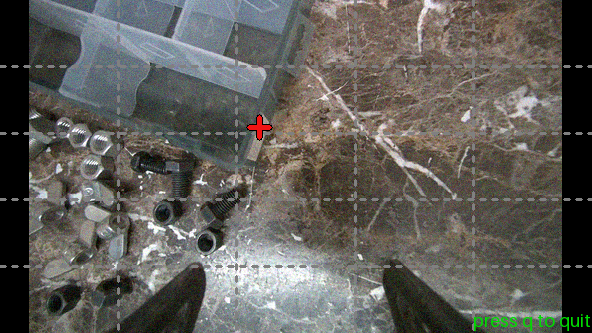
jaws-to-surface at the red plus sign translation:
2.5 cm left, then 4.7 cm up, then 7.7 cm forward
